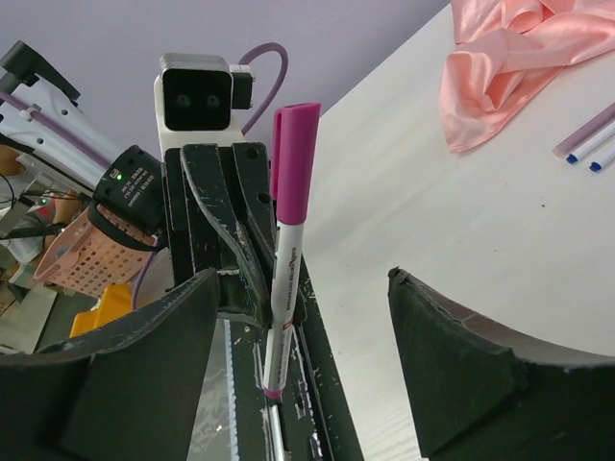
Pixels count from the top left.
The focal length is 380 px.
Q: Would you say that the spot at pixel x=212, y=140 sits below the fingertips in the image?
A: no
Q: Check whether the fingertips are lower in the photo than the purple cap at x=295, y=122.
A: yes
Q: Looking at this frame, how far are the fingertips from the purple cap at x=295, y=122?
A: 0.06m
